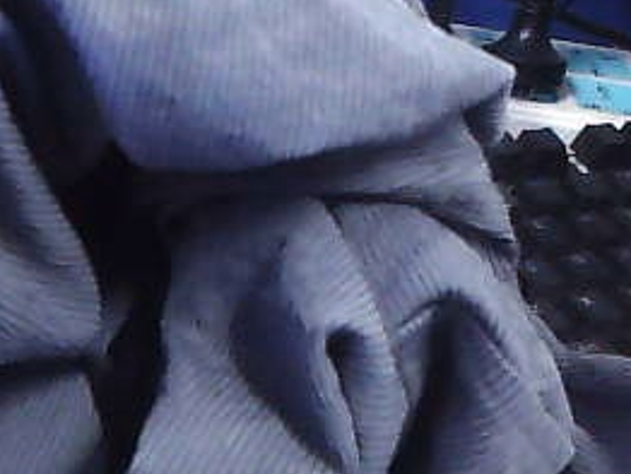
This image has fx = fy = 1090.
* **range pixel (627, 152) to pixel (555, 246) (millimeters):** 76
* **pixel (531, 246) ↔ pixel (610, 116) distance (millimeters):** 139
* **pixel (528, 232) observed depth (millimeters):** 391
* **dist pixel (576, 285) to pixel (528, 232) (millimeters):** 27
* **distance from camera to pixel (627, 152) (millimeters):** 442
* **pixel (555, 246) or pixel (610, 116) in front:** pixel (555, 246)
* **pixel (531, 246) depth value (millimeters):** 388
